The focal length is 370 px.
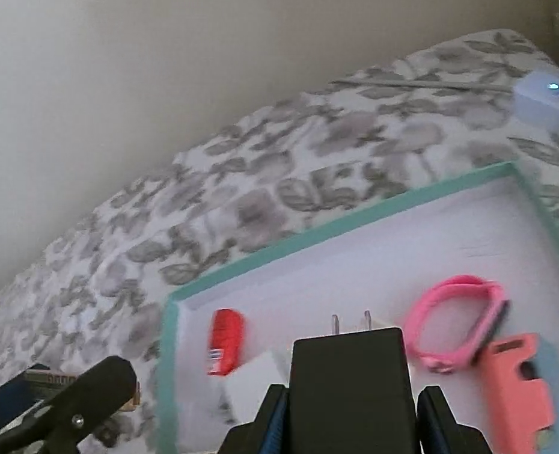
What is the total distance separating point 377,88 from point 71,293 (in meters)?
0.500

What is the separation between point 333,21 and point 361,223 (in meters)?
0.317

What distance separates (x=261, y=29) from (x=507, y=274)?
1.360 ft

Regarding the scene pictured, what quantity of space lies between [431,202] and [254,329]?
6.23 inches

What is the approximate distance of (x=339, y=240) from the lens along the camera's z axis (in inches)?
10.47

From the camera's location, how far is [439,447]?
7.2 cm

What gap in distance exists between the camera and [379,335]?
10.9 centimetres

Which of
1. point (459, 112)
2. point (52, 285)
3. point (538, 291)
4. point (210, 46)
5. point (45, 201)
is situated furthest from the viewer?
point (45, 201)

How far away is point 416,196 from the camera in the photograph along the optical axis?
23.8 cm

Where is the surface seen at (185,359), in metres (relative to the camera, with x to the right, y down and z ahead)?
(-0.081, 0.105, 0.285)

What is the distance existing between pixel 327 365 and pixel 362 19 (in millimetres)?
451

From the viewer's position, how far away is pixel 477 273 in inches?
8.15

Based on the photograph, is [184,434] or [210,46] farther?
[210,46]

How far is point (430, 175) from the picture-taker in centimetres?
27.4

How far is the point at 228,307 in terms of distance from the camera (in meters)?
0.296

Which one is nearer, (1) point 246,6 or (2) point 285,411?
(2) point 285,411

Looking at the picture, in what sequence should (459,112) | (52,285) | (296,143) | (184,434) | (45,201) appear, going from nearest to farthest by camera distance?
(184,434), (459,112), (296,143), (52,285), (45,201)

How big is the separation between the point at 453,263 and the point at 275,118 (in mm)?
301

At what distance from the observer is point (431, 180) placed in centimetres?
27.2

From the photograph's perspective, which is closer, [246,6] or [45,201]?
[246,6]

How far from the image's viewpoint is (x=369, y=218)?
0.252m

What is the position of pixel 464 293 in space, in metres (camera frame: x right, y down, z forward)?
(0.109, 0.037, 0.197)

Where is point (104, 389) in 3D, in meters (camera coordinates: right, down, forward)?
(-0.065, 0.053, 0.112)
